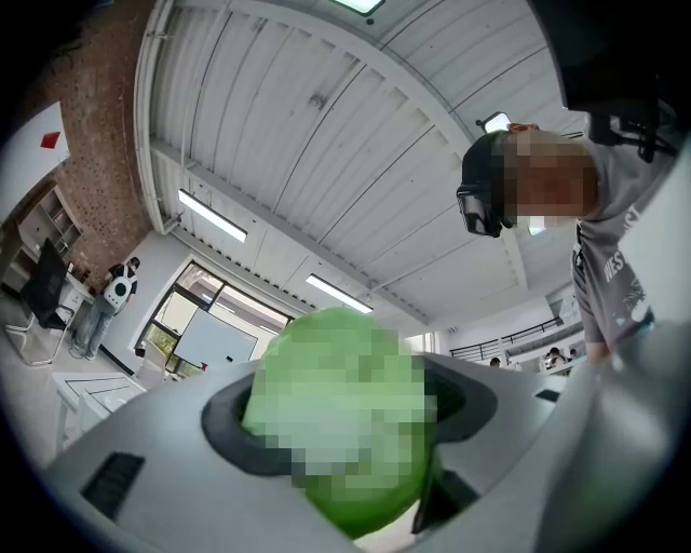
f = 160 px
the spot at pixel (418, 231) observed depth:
1.78m
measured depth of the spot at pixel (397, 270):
2.34m
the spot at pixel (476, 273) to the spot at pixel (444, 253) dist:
0.72m
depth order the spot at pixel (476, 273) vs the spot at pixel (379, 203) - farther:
The spot at pixel (476, 273)
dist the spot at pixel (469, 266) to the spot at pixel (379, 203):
1.54m
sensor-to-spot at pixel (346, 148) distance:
1.26m
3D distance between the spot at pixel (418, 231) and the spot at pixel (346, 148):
1.17m
